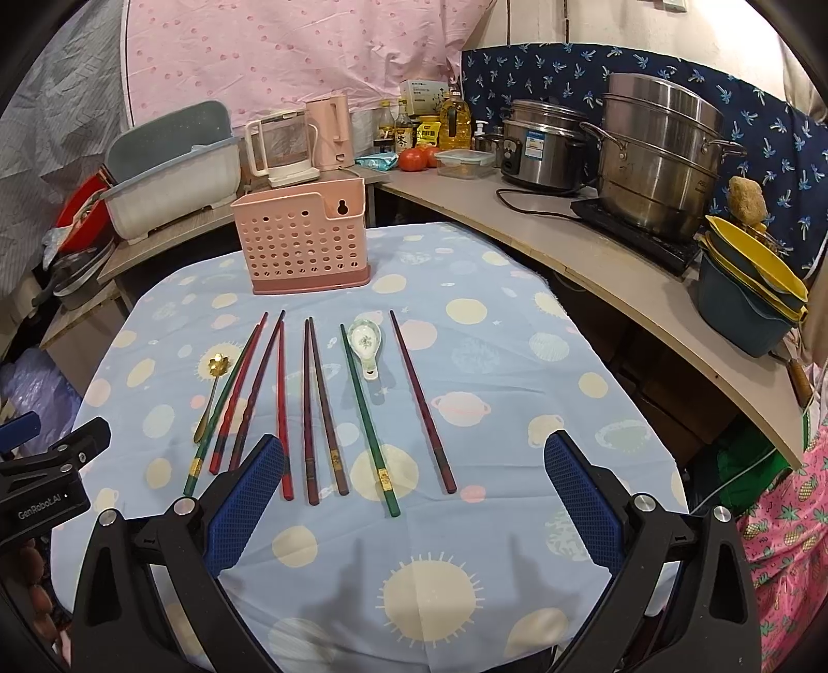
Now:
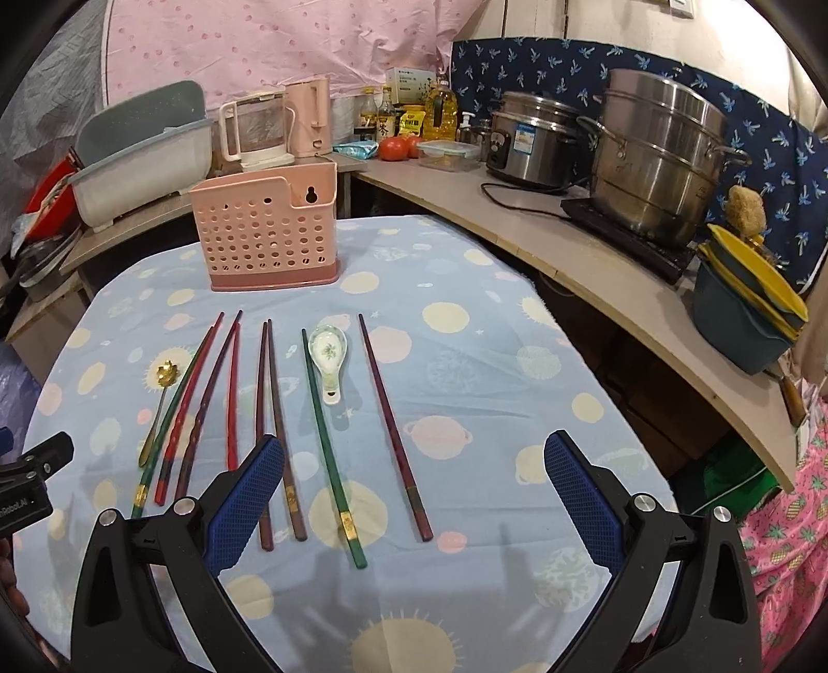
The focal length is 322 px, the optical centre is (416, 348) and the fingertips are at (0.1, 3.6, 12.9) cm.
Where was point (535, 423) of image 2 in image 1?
[546, 397]
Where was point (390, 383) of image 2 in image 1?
[419, 366]
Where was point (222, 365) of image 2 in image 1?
[270, 356]
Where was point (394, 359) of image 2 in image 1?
[422, 346]
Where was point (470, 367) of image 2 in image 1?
[489, 352]
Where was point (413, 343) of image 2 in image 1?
[438, 333]
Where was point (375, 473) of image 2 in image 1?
[408, 438]
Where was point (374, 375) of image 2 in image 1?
[406, 360]
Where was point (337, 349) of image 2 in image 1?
[373, 339]
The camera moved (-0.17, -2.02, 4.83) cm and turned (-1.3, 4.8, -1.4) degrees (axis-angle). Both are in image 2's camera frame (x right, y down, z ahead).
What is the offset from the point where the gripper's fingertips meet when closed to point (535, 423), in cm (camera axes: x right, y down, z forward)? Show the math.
In image 1: (546, 397)
Lens distortion: small
Without the rotation = (546, 397) rotated by (1.3, -4.8, 1.4) degrees = (514, 391)
Disparity in y = 391 - 423 = -32 px
Pixels from centre = 391 - 348 = 43 px
Depth = (focal length · move down - pixels from centre · move ahead) / disparity = (322 · (-2.02) - 43 · 4.83) / (-32) = (-650.44 - 207.69) / (-32) = -858.13 / (-32) = 26.8 cm
Right of the camera ≈ 10.6 cm
Down from the camera ≈ 6.7 cm
Offset = (right, down, depth) - fingertips = (10.6, 6.7, 26.8) - (0.1, 3.6, 12.9) = (10.5, 3.1, 13.9) cm
Would the fingertips close on that exact spot? no
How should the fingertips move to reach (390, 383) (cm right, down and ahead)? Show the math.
In image 1: (419, 366)
Lens distortion: small
Without the rotation = (419, 366) rotated by (1.3, -4.8, 1.4) degrees = (392, 358)
Disparity in y = 358 - 383 = -25 px
Pixels from centre = 358 - 348 = 10 px
Depth = (focal length · move down - pixels from centre · move ahead) / disparity = (322 · (-2.02) - 10 · 4.83) / (-25) = (-650.44 - 48.3) / (-25) = -698.74 / (-25) = 27.9 cm
Right of the camera = (x - centre x) · depth / focal length = (390 - 416) · 27.9 / 322 = -2.3 cm
Down from the camera = (y - centre y) · depth / focal length = (383 - 348) · 27.9 / 322 = 3.0 cm
Offset = (right, down, depth) - fingertips = (-2.3, 3.0, 27.9) - (0.1, 3.6, 12.9) = (-2.4, -0.6, 15.0) cm
Would the fingertips close on that exact spot? no
